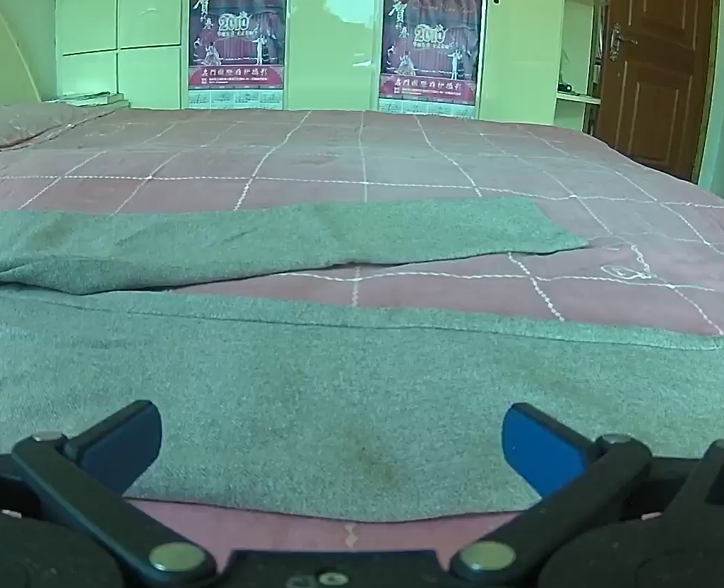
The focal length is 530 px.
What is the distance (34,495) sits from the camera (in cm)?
7.3

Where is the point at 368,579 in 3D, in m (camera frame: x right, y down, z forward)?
(0.001, 0.033, 0.054)

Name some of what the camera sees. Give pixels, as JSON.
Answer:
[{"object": "pink checked bedspread", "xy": [418, 155]}]

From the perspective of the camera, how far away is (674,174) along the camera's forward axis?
2616 mm

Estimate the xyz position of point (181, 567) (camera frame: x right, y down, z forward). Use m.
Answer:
(-0.021, 0.033, 0.054)

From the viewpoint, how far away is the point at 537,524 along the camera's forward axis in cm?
6.4

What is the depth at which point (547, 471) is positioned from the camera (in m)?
0.106

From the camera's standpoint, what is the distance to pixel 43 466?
72 millimetres

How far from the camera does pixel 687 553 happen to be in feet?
0.170

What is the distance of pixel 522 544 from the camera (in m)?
0.060

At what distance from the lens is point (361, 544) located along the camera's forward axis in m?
0.186
